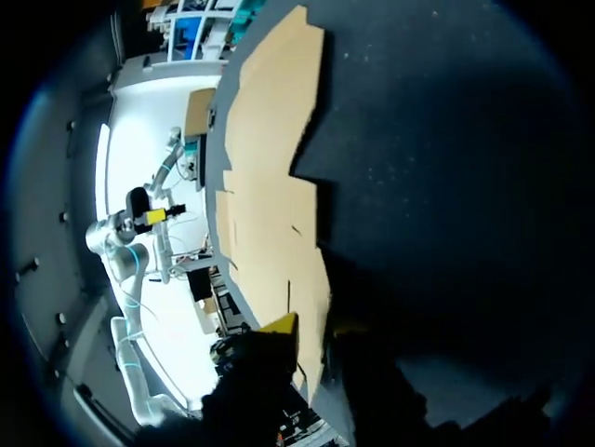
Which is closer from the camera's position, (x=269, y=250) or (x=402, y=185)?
(x=402, y=185)

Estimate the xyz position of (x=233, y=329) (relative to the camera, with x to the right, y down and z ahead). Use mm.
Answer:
(-1316, 1521, 2873)

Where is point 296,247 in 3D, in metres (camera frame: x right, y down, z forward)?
(-0.011, 0.006, 0.145)

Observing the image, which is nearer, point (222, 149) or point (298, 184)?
point (298, 184)

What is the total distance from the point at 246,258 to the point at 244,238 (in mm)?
29

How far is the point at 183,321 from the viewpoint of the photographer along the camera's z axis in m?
2.715

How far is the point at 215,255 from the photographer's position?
2.284 ft

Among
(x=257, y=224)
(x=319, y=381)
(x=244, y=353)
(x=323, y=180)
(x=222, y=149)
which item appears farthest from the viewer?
(x=222, y=149)

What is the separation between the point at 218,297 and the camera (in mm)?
1627

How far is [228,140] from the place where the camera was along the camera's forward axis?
0.305 m

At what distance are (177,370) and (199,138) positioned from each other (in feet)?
13.781

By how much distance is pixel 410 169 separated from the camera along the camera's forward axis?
0.215ft

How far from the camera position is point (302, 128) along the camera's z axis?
11.3cm

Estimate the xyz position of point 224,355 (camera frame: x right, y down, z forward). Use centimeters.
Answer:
(-132.7, 176.8, 238.2)

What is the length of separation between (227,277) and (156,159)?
3091 millimetres

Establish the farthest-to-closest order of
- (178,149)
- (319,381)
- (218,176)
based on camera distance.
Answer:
(178,149) > (218,176) > (319,381)

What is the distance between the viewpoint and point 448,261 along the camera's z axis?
0.058 meters

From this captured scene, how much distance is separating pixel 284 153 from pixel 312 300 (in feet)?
0.368

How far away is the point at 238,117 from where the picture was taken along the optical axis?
0.239m

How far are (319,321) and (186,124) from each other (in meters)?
1.467

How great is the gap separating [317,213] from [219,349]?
321.6cm

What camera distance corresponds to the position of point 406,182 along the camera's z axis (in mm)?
68

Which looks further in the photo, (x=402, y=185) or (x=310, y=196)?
(x=310, y=196)
